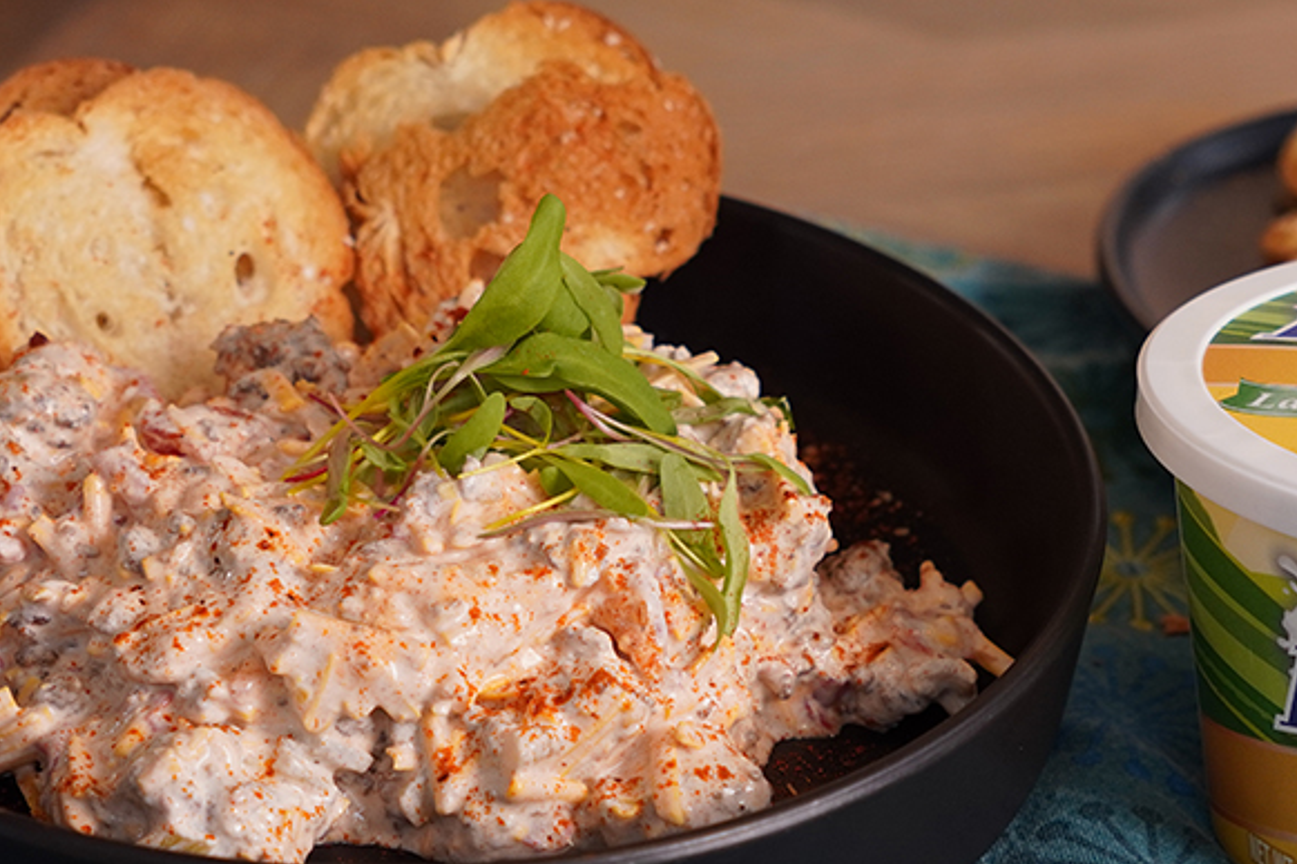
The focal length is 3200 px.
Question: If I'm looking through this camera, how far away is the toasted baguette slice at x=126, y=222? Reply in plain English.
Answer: The distance between the camera and the toasted baguette slice at x=126, y=222 comes out to 56.7 centimeters.

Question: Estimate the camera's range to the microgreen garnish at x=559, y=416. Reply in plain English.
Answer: The depth of the microgreen garnish at x=559, y=416 is 48.5 centimeters.

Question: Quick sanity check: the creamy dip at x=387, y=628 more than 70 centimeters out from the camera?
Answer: No

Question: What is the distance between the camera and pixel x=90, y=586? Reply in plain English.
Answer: Pixel x=90, y=586 has a depth from the camera of 46.7 centimeters.

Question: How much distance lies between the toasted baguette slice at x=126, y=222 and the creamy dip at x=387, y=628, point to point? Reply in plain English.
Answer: The actual distance between the toasted baguette slice at x=126, y=222 and the creamy dip at x=387, y=628 is close to 15.1 centimeters.

